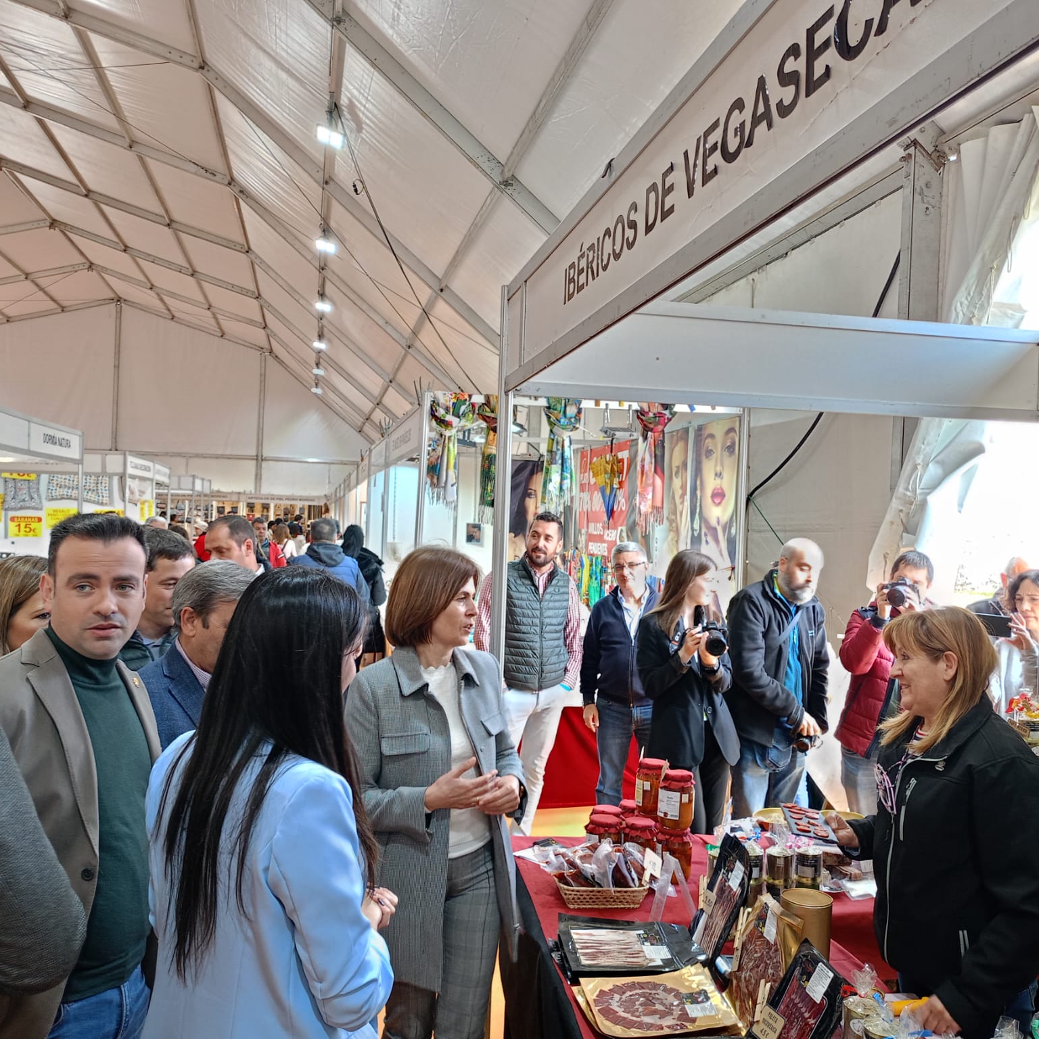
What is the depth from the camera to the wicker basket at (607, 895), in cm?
197.3
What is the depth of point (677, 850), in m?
2.199
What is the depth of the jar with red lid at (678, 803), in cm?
221.9
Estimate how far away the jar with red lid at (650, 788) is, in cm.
226.6
